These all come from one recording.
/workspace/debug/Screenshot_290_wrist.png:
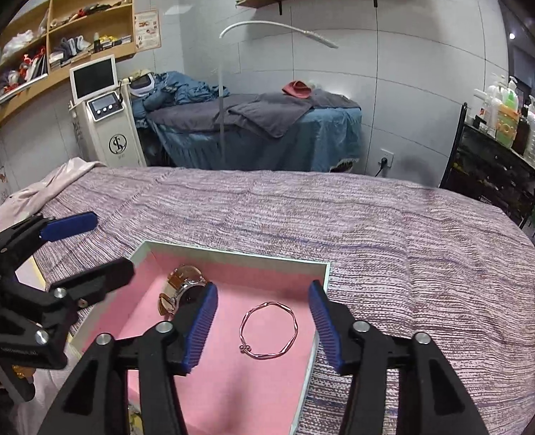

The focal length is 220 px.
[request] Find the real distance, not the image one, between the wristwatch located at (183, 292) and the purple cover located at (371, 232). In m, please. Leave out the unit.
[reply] 0.210
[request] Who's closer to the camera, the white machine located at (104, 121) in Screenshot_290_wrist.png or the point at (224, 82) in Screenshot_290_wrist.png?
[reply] white machine located at (104, 121) in Screenshot_290_wrist.png
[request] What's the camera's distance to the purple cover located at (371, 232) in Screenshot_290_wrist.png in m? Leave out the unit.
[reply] 0.235
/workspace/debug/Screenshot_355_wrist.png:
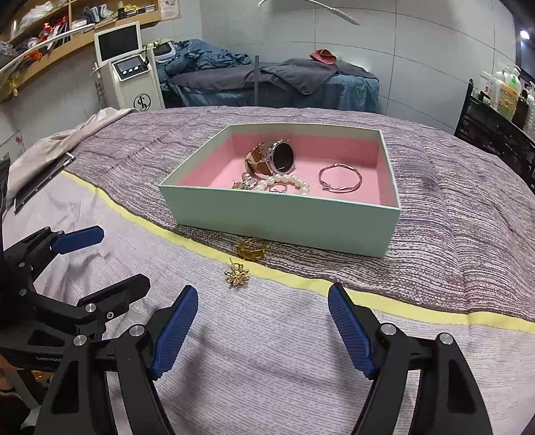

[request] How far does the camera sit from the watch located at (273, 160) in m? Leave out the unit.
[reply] 0.235
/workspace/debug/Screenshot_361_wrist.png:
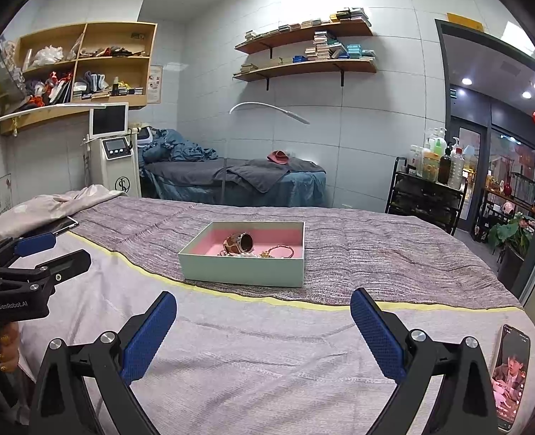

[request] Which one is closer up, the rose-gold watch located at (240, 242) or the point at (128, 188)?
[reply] rose-gold watch located at (240, 242)
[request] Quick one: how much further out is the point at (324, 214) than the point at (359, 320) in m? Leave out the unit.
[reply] 0.490
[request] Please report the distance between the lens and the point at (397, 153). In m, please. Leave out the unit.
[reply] 1.182
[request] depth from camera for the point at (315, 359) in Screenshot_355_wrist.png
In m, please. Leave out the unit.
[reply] 0.104
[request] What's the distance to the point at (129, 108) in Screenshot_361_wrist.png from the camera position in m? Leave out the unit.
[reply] 1.488
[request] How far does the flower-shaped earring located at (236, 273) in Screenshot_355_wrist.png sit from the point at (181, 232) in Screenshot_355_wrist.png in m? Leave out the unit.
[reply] 0.082
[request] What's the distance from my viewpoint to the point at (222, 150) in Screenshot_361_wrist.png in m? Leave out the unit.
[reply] 2.217
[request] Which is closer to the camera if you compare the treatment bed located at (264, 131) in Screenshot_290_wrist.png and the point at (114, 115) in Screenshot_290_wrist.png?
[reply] treatment bed located at (264, 131) in Screenshot_290_wrist.png
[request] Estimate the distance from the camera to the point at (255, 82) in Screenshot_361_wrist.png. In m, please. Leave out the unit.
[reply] 1.736
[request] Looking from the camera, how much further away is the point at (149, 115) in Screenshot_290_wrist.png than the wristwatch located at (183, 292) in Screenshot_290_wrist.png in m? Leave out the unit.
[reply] 1.340
